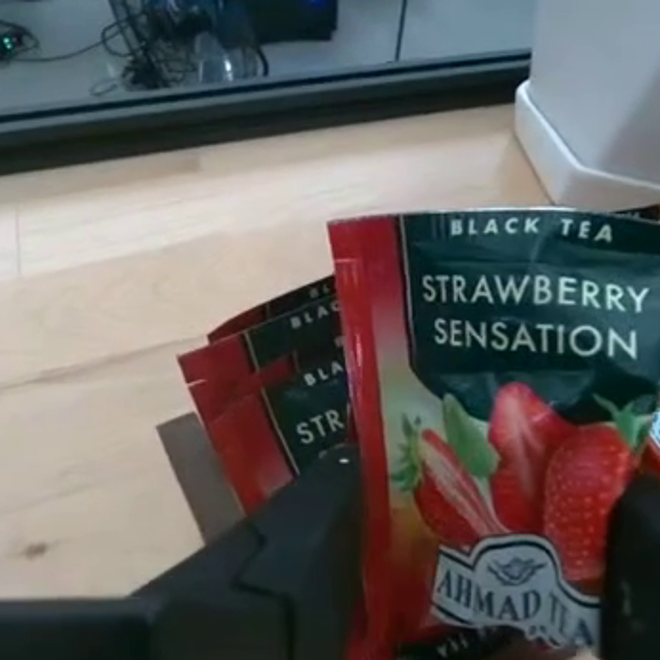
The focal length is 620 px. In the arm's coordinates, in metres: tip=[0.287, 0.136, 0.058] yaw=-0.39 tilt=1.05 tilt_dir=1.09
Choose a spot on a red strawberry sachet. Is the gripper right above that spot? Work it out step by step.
Red strawberry sachet: at (517, 412)
Spot straight below the gripper: (455, 457)
Error right in the picture: about 0.002 m
Error up in the picture: about -0.009 m (as if seen from straight overhead; perspective puts the point's pixel above the landing spot)
Picture right, in the arm's axes = (cos(yaw), sin(yaw)) = (cos(-0.39), sin(-0.39)) = (0.925, -0.380)
Picture up, in the arm's axes = (-sin(yaw), cos(yaw)) = (0.380, 0.925)
Move = error right * picture right + error up * picture up = 0.002 * (0.925, -0.380) + (-0.009) * (0.380, 0.925) = (-0.002, -0.009) m
New position = tip + move = (0.287, 0.136) + (-0.002, -0.009) = (0.285, 0.127) m
Distance to move = sqrt((-0.002)^2 + (-0.009)^2) = 0.009 m
Lined up (within 0.02 m)? 0.009 < 0.02, so yes
